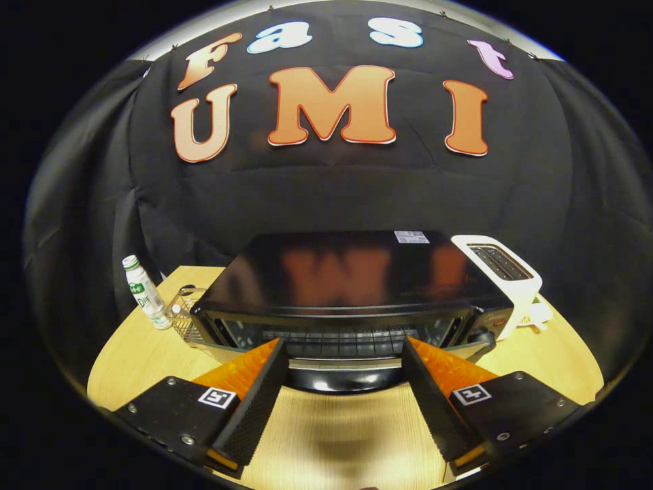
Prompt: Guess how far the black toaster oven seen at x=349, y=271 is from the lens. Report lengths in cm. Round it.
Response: Around 22 centimetres.

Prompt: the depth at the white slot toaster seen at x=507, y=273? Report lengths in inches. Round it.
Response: The camera is 11 inches from the white slot toaster seen at x=507, y=273.

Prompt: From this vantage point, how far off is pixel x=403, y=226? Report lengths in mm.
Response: Somewhere near 621 millimetres.

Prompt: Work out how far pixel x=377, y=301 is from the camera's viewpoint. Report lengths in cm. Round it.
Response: Around 17 centimetres.

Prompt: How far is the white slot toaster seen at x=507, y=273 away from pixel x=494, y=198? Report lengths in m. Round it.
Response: It's about 0.42 metres.

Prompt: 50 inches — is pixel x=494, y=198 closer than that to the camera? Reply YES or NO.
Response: YES

